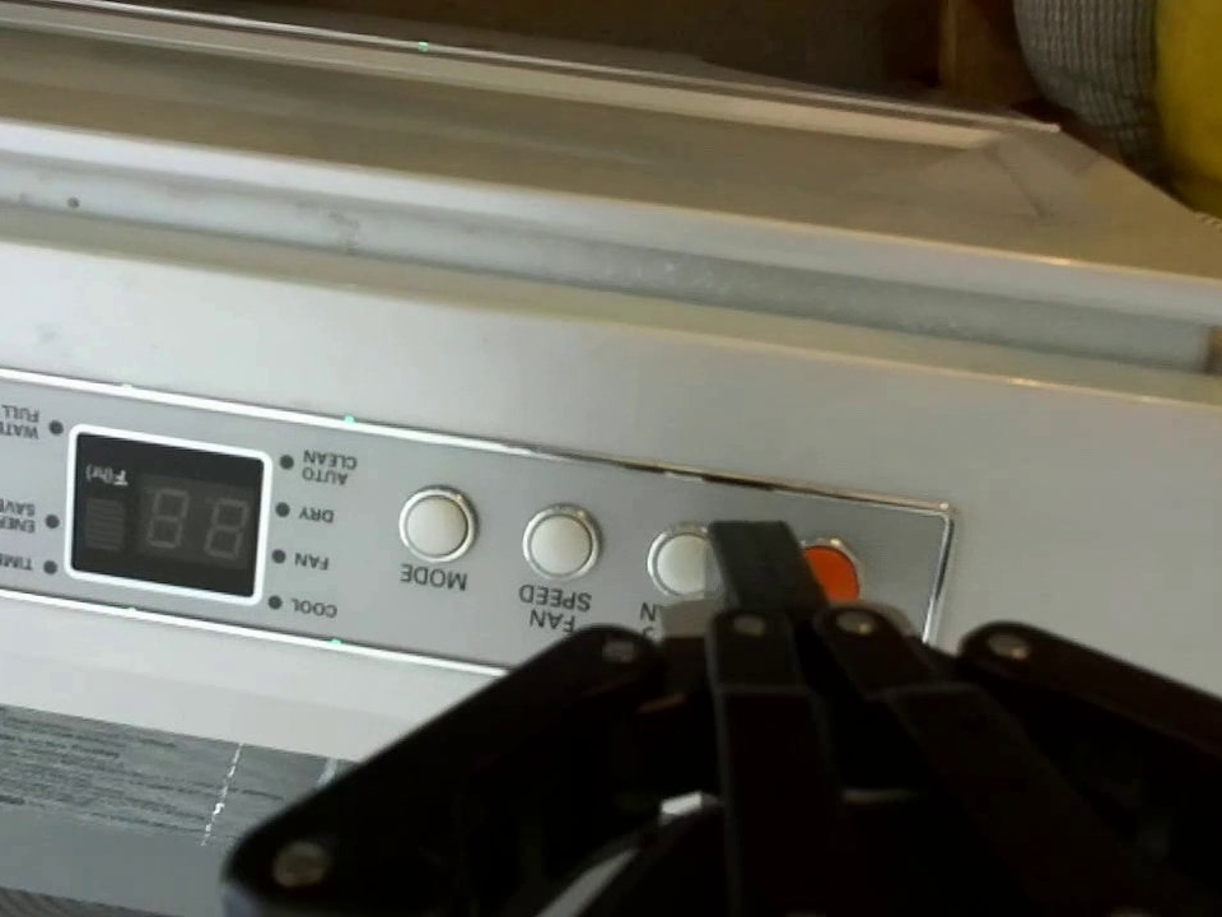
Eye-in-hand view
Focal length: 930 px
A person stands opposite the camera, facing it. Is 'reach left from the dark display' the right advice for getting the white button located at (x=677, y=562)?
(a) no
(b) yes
(b) yes

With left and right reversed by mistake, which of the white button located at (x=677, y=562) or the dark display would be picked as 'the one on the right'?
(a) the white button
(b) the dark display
(b) the dark display

